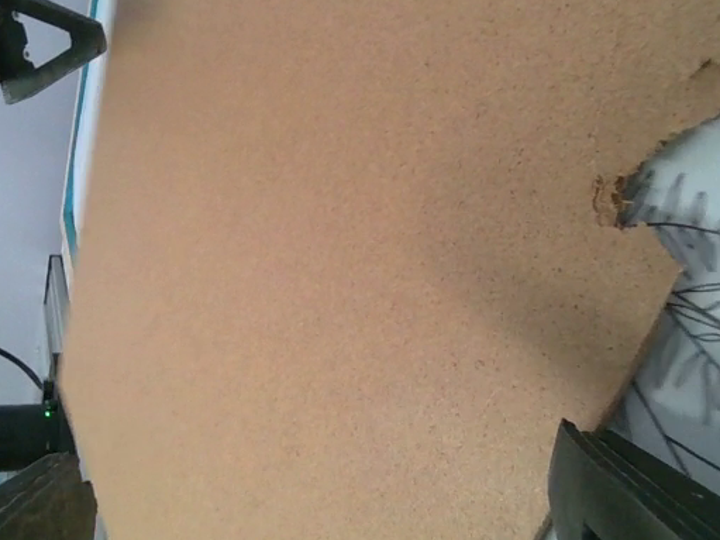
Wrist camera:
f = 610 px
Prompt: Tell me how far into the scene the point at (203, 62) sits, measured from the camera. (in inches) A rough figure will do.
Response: 10 inches.

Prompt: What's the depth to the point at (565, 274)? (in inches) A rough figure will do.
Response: 4 inches.

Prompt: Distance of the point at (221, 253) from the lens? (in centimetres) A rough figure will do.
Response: 22 centimetres.

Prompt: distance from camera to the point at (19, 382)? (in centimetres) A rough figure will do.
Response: 86 centimetres.

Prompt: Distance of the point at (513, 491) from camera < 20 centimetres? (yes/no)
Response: Yes.

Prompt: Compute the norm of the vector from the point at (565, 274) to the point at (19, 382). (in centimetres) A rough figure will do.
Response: 94 centimetres.

